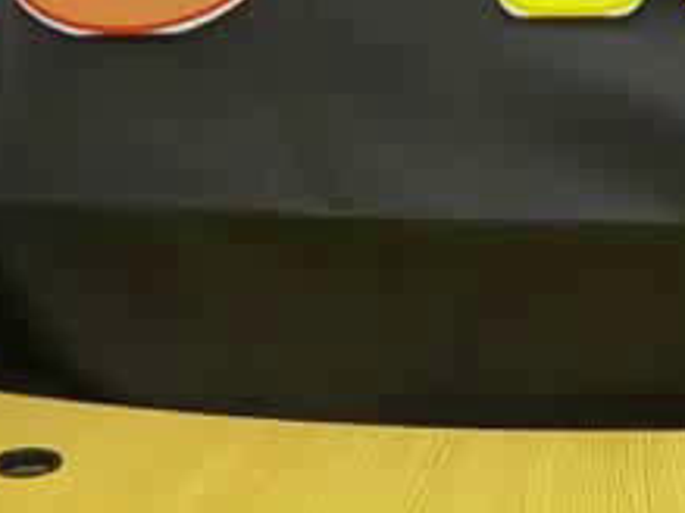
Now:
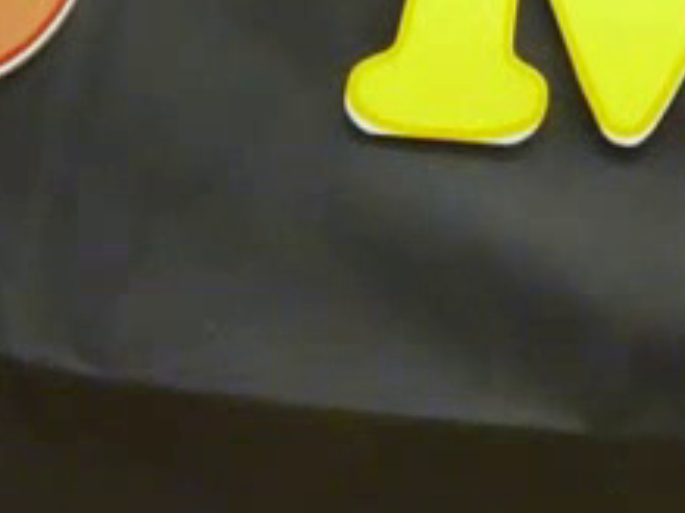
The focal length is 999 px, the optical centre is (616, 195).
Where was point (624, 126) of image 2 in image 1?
out of view
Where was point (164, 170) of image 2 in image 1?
[373, 62]
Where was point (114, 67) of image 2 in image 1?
out of view
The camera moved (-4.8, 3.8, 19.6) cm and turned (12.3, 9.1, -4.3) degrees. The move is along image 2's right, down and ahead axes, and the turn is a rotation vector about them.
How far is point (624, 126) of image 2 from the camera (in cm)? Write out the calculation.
In image 1: out of view, so can't triangulate
Estimated depth ≈ 53.4 cm
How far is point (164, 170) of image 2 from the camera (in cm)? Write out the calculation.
In image 1: (373, 62)
Lens distortion: too large to triangulate
Estimated depth ≈ 48.6 cm
